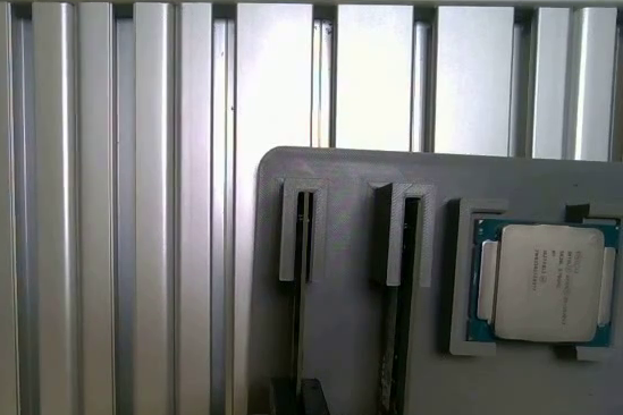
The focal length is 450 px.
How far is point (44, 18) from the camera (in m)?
0.176
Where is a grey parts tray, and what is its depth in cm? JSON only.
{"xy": [394, 361], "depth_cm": 16.0}
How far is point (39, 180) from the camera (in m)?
0.179
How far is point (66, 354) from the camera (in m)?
0.182
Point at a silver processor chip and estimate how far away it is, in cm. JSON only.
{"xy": [548, 264], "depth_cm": 15.8}
